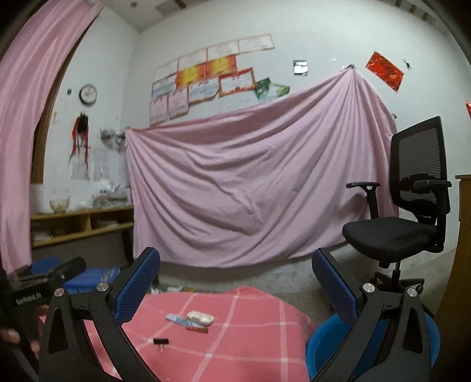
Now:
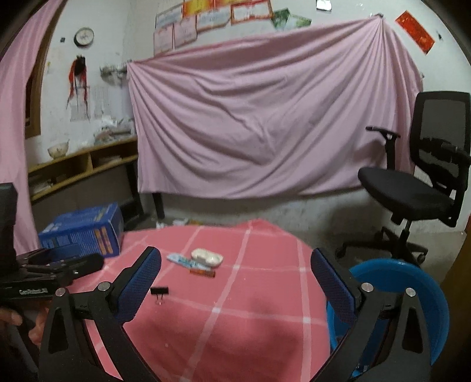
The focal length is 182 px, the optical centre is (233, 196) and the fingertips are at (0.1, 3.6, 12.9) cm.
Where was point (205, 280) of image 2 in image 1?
[199, 335]
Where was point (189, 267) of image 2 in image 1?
[185, 326]
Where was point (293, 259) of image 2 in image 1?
[275, 316]
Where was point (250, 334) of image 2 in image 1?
[237, 372]
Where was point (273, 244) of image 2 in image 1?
[257, 306]
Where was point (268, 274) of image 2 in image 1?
[252, 329]
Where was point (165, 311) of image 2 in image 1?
[166, 356]
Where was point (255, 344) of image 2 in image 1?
[241, 378]
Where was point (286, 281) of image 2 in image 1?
[268, 333]
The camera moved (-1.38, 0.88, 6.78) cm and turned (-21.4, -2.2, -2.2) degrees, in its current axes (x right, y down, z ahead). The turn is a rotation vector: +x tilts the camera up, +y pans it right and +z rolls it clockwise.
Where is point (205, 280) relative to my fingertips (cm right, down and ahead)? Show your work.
In image 1: (199, 335)
Lens distortion: too large to triangulate
Estimated depth ≈ 24.7 cm
Right of the camera ≈ -4.2 cm
Down from the camera ≈ 12.5 cm
Offset = (right, down, depth) - fingertips = (-4.2, 12.5, 24.7) - (0.1, 3.6, 12.9) = (-4.3, 8.9, 11.8) cm
Between the fingers? no
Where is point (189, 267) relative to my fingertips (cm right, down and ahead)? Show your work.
In image 1: (185, 326)
Lens distortion: too large to triangulate
Estimated depth ≈ 27.2 cm
Right of the camera ≈ -7.2 cm
Down from the camera ≈ 11.6 cm
Offset = (right, down, depth) - fingertips = (-7.2, 11.6, 27.2) - (0.1, 3.6, 12.9) = (-7.3, 8.0, 14.3) cm
Between the fingers? no
